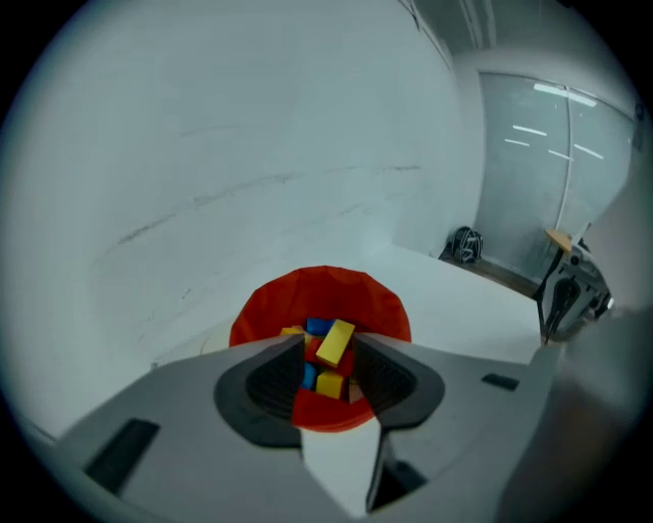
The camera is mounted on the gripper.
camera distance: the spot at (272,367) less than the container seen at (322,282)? yep
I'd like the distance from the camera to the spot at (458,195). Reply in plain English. Depth: 52.2 inches.
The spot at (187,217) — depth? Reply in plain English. The depth is 7.2 inches.
